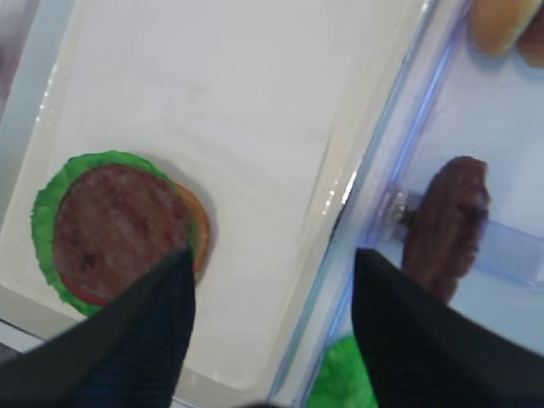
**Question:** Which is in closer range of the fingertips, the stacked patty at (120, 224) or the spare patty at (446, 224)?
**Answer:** closer: the spare patty

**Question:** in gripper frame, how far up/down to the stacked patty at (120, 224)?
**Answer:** 5.3 cm down

